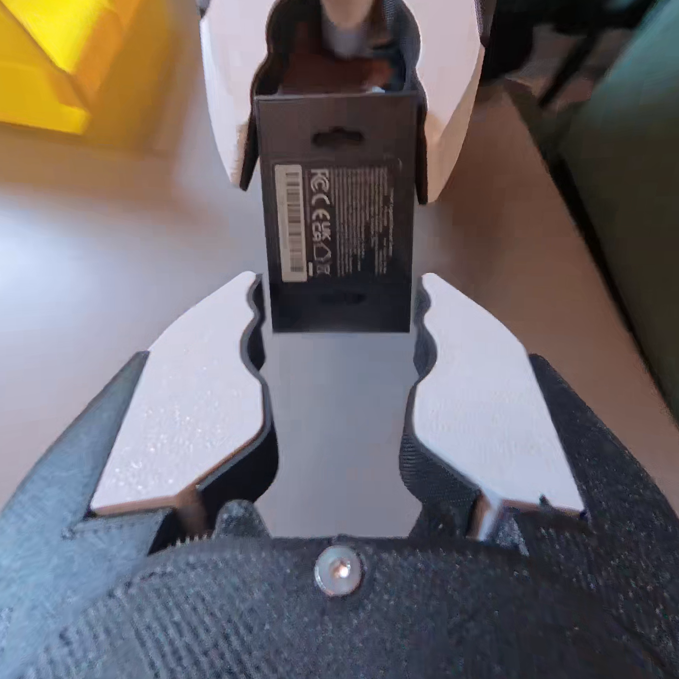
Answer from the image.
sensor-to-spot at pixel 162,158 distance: 24.1 cm
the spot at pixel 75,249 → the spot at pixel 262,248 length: 10.3 cm
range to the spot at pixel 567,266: 26.9 cm
